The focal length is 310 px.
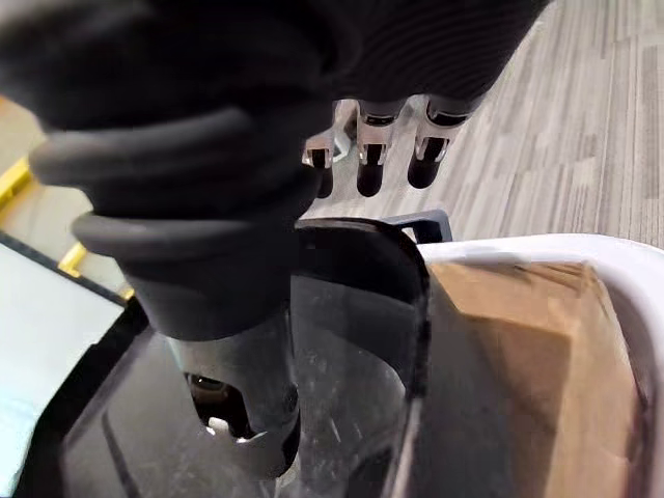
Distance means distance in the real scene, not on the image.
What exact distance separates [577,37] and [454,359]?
1.42 meters

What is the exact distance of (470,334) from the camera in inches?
3.23

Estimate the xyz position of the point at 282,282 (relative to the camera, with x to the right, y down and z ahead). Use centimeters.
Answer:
(-0.9, 0.5, 6.9)

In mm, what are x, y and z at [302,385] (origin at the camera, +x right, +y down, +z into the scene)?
(-8, 51, 128)

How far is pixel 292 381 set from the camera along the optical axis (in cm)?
8.5

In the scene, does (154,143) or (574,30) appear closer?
(154,143)

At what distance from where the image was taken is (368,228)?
4.31 inches

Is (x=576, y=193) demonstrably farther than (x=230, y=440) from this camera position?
Yes

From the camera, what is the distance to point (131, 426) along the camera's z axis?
186mm

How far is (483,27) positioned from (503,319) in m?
0.07

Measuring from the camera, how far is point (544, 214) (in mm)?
710

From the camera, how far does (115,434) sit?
189 mm

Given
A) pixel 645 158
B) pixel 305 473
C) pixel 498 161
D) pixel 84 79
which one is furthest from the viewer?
pixel 498 161

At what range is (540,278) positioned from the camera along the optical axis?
0.10 m

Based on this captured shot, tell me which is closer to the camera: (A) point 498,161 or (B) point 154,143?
(B) point 154,143

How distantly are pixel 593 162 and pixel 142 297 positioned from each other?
940 millimetres

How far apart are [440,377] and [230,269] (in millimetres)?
47

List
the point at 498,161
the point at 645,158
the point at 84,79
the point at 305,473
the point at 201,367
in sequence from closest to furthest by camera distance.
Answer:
the point at 84,79, the point at 201,367, the point at 305,473, the point at 645,158, the point at 498,161

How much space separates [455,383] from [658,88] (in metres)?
1.07

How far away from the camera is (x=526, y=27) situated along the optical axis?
0.221ft

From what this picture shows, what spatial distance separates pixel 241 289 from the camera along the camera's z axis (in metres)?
0.06

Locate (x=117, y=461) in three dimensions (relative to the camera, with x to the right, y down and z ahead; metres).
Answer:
(-0.114, 0.111, 0.173)
